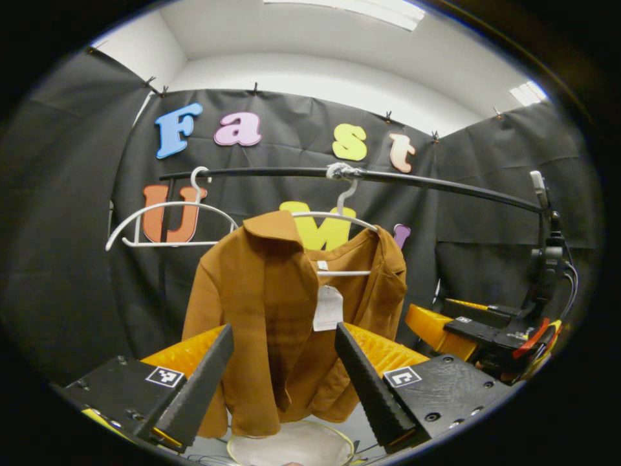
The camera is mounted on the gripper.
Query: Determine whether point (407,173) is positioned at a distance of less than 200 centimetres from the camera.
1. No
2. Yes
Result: 2. Yes
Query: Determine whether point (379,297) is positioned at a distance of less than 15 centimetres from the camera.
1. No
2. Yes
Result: 1. No
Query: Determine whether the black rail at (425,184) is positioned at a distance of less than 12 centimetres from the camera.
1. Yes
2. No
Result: 2. No
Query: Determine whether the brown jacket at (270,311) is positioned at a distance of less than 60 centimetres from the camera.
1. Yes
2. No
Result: 1. Yes
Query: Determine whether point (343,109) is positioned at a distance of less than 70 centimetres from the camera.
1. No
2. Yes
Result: 1. No
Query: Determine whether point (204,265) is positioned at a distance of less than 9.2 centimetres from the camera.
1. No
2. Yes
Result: 1. No
